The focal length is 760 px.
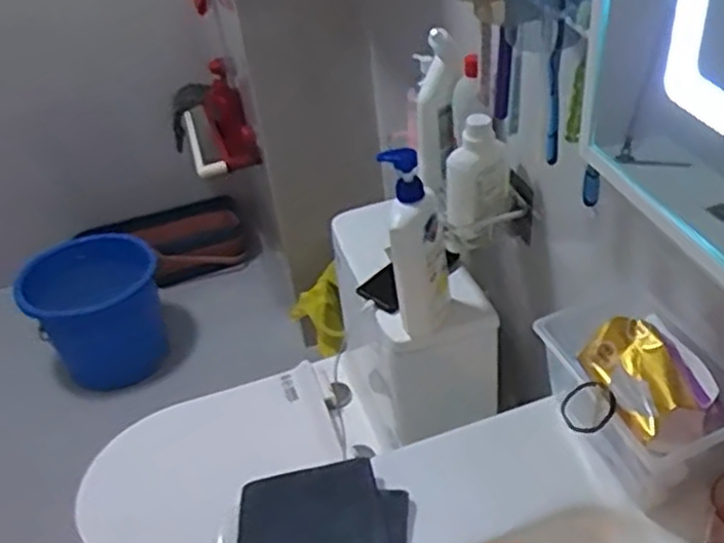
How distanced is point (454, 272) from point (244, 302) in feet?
4.170

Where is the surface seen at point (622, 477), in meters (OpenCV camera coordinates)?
(0.260, 0.206, 0.728)

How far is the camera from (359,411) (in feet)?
4.641

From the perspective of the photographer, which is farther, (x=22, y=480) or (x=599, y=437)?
(x=22, y=480)

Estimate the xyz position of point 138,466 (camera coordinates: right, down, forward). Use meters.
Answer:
(-0.382, 0.340, 1.383)

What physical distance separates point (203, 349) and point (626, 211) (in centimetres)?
169.1

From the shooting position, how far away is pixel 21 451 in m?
2.002

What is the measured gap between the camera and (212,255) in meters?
2.358

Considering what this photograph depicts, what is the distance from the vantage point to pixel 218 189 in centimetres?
238.6

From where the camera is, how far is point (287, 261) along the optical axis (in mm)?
2331

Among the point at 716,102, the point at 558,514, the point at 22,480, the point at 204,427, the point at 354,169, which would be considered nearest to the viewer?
the point at 716,102

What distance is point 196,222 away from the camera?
2.374m

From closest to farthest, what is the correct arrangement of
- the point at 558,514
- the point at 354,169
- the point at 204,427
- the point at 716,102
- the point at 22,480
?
the point at 716,102 → the point at 558,514 → the point at 204,427 → the point at 22,480 → the point at 354,169

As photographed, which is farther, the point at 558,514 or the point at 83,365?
the point at 83,365

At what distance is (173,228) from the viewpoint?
239.9 centimetres

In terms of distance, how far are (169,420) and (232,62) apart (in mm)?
1013

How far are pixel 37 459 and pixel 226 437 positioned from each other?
2.699 ft

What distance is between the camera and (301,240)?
2290 millimetres

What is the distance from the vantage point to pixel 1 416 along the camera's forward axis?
2017mm

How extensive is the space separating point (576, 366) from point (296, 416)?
0.755 meters

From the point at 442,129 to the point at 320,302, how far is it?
2.602ft

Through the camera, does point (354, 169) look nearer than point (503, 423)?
No

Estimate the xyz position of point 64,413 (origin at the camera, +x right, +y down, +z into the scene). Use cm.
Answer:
(-74.3, 36.1, 204.6)
